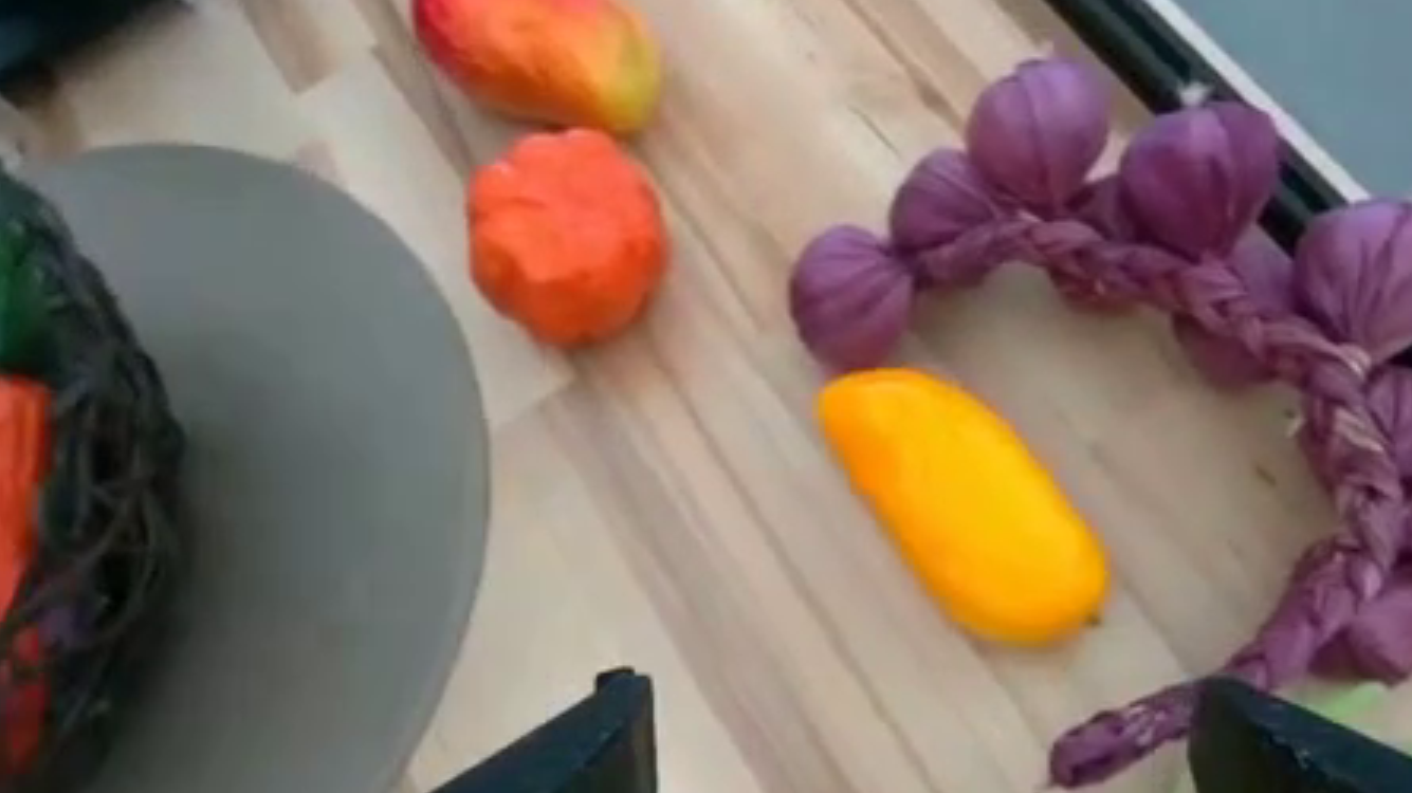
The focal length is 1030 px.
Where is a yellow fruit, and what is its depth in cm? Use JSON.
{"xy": [966, 505], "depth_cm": 32.9}
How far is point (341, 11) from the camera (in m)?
0.482
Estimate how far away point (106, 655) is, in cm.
34.6
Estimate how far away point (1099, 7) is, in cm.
41.9
